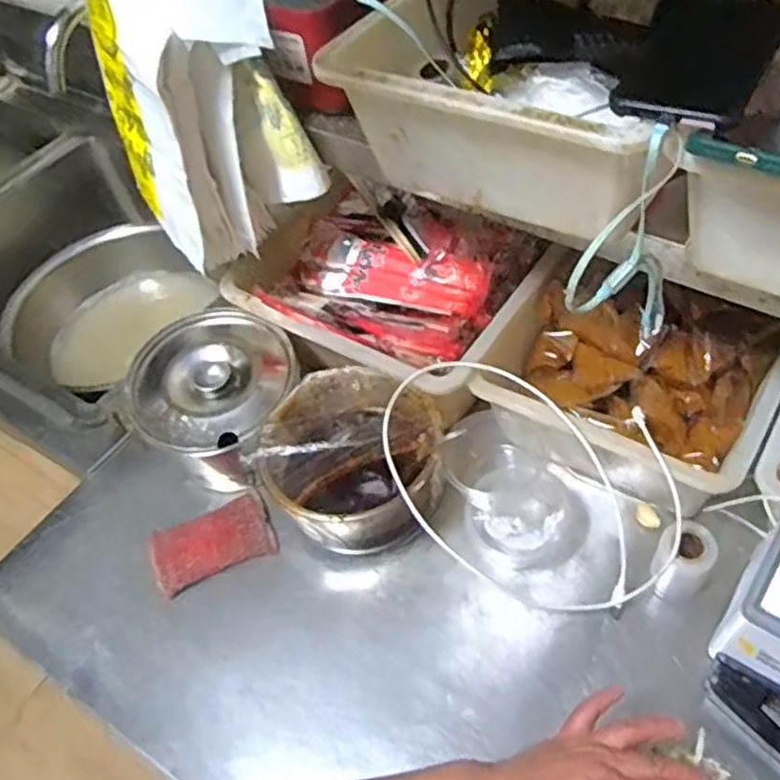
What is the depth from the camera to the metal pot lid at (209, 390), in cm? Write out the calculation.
Edge pixels: (123, 380), (299, 380)
Physical size parallel to the image plane ≈ 18.7 cm
Size in the image = 299 - 123 = 176 px
Focal length ≈ 740 px
Distance from the camera = focal length × physical size / size in the image = 740 × 18.7 / 176 = 78.6 cm
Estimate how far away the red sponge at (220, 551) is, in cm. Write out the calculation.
Edge pixels: (152, 570), (269, 520)
Physical size parallel to the image plane ≈ 13.2 cm
Size in the image = √((269 - 152)² + (570 - 520)²) = 127 px
Distance from the camera = focal length × physical size / size in the image = 740 × 13.2 / 127 = 76.9 cm
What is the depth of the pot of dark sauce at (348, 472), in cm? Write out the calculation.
Edge pixels: (251, 461), (438, 461)
Physical size parallel to the image plane ≈ 19.4 cm
Size in the image = 438 - 251 = 187 px
Distance from the camera = focal length × physical size / size in the image = 740 × 19.4 / 187 = 76.8 cm
